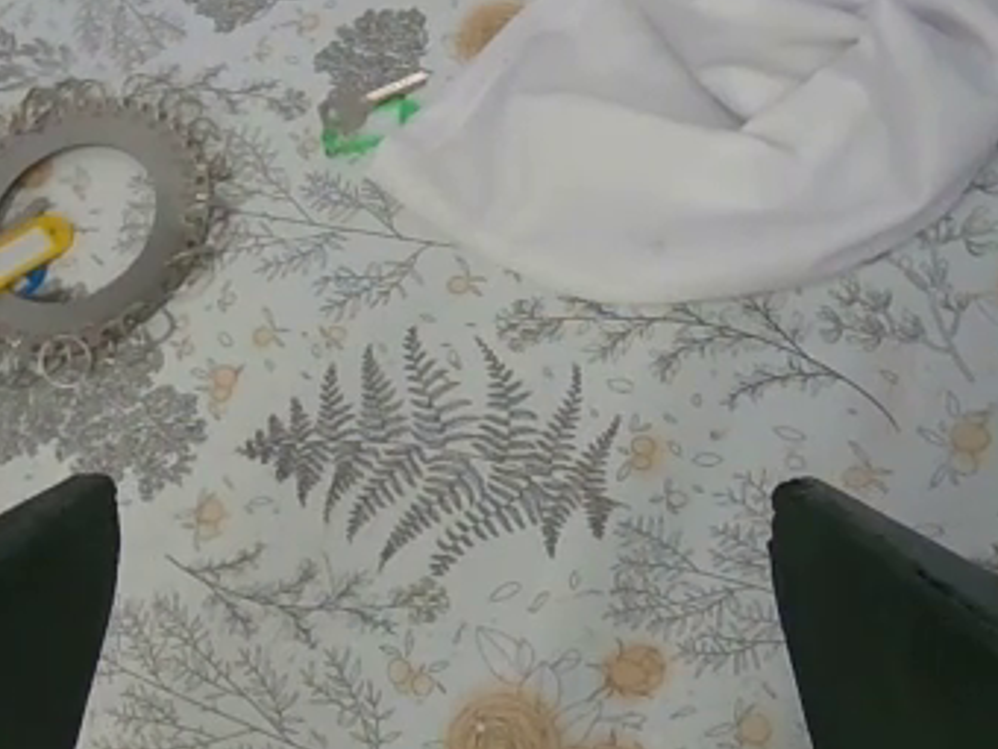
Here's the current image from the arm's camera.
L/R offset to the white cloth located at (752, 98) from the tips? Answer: Estimate: 12.1 centimetres right.
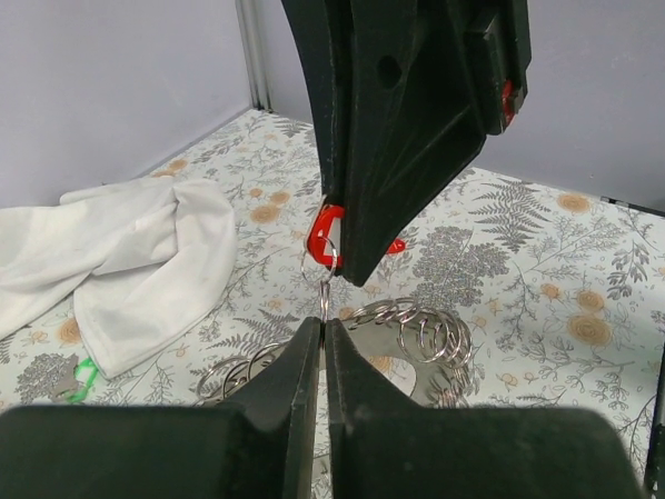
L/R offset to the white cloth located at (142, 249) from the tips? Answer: Estimate: 21.1 centimetres left.
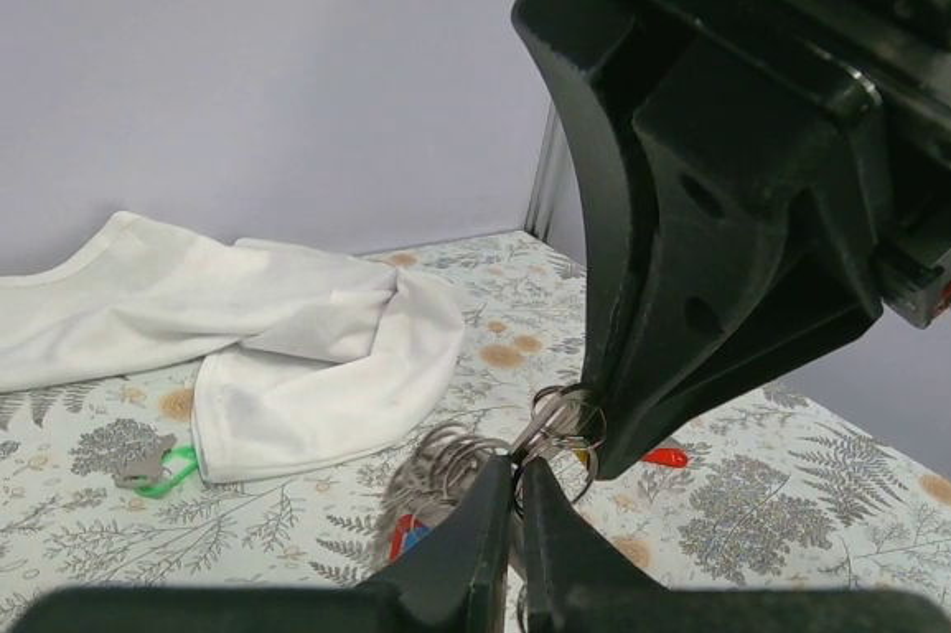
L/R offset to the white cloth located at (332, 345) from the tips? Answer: Estimate: 15.4 centimetres left.
